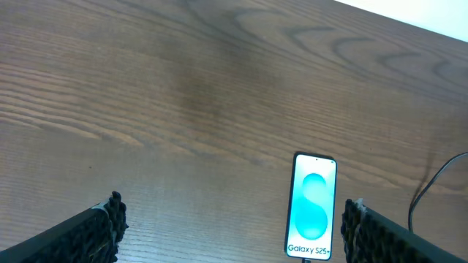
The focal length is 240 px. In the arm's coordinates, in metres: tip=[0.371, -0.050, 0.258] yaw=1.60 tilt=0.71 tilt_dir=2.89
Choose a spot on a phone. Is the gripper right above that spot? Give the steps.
Phone: pixel (311, 212)
Where the gripper would land: (193, 193)
Offset right in the image: about 0.184 m
Offset up in the image: about -0.028 m
Image right, in the arm's axes = (cos(yaw), sin(yaw)) = (cos(1.60), sin(1.60)) = (-0.029, 1.000)
Image up, in the arm's axes = (-sin(yaw), cos(yaw)) = (-1.000, -0.029)
Move = offset right * image right + offset up * image up = 0.184 * (-0.029, 1.000) + (-0.028) * (-1.000, -0.029) = (0.023, 0.185) m
New position = tip + move = (0.371, -0.050) + (0.023, 0.185) = (0.394, 0.135) m
Distance to move = sqrt(0.023^2 + 0.185^2) = 0.186 m
Lined up (within 0.02 m)? 0.186 >= 0.02, so no
